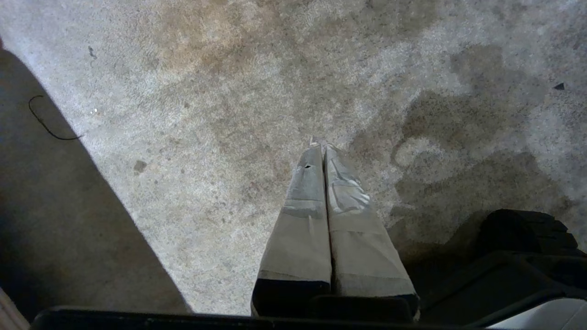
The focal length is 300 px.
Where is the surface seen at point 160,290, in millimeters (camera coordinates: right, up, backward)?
(-253, -233, -566)

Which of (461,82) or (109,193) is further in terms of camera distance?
(109,193)

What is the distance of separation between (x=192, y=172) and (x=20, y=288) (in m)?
0.436

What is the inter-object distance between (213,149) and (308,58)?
21.0 cm

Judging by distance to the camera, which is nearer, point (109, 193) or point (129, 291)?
point (109, 193)

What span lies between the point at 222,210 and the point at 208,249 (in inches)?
3.27

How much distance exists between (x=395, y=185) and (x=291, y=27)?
0.297 m

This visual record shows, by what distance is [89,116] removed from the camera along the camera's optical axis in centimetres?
48.8

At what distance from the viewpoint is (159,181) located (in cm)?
51.0

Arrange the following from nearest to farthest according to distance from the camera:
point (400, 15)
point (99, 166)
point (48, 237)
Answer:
point (400, 15)
point (99, 166)
point (48, 237)

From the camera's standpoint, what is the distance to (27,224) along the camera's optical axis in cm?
54.5

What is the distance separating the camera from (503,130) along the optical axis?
0.459 metres

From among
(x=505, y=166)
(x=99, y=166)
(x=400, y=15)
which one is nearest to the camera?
(x=400, y=15)

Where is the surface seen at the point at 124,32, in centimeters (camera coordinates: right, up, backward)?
(-25.8, 20.9, -45.1)

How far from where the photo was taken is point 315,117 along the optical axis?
467 mm

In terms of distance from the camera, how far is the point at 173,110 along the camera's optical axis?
0.477 meters

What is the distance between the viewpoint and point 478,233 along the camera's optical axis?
50.5cm

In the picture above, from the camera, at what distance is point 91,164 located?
1.671 ft

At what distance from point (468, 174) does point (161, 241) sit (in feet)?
1.784

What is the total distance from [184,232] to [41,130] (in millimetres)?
293

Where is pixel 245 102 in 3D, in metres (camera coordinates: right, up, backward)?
(-0.075, 0.104, -0.467)

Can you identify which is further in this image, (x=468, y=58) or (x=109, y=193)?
(x=109, y=193)

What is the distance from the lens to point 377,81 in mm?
450
